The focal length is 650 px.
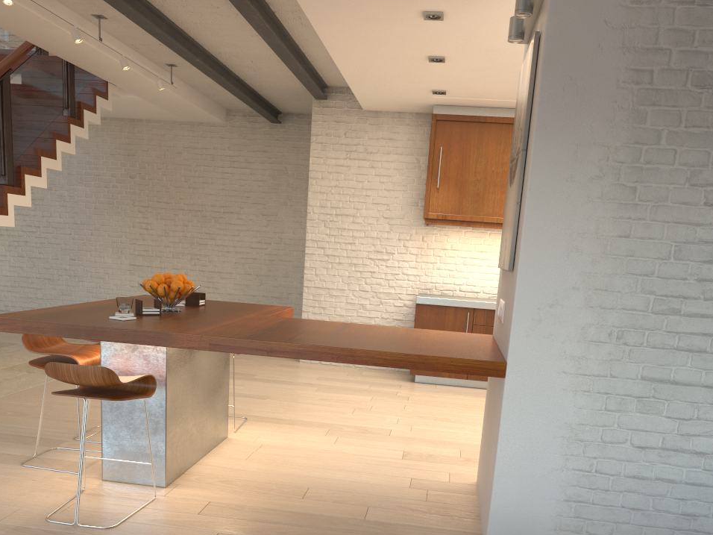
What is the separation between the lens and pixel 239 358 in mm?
7567

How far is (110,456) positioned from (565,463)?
240 cm

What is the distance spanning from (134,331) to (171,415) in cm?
65

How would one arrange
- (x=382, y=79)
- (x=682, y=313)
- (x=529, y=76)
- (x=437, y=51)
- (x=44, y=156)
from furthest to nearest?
(x=44, y=156), (x=382, y=79), (x=437, y=51), (x=529, y=76), (x=682, y=313)

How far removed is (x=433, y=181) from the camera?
22.6 ft

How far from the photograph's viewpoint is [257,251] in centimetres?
920

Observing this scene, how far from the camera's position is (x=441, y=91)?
626 centimetres

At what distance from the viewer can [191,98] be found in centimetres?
804

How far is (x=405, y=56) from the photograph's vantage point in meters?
5.30

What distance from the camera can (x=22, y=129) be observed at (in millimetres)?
6249

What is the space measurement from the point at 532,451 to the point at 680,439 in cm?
64

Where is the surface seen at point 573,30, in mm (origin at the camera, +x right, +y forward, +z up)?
(865, 2787, 925)

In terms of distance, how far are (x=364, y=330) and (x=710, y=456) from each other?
182cm

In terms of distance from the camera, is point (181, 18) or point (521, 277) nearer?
point (521, 277)

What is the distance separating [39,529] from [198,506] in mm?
736

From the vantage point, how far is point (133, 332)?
3.08 m

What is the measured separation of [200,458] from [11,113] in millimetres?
3839

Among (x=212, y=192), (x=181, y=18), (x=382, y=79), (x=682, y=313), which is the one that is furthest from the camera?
(x=212, y=192)

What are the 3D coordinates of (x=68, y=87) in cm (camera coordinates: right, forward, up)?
(-287, 693, 175)

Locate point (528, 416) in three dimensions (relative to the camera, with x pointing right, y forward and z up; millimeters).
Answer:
(769, 2830, -661)

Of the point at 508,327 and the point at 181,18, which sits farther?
the point at 181,18

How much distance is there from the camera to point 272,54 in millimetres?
6431

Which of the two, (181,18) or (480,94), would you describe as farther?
(480,94)
